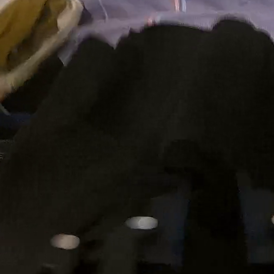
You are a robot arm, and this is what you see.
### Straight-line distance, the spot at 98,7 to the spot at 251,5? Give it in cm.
28.8cm

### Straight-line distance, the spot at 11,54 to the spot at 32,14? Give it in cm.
7.3cm

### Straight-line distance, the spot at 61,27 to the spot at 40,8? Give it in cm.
5.3cm

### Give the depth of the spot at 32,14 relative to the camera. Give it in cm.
37.0cm

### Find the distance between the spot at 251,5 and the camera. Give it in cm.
26.9cm

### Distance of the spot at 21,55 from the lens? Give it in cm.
37.3cm

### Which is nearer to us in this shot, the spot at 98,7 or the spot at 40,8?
the spot at 40,8

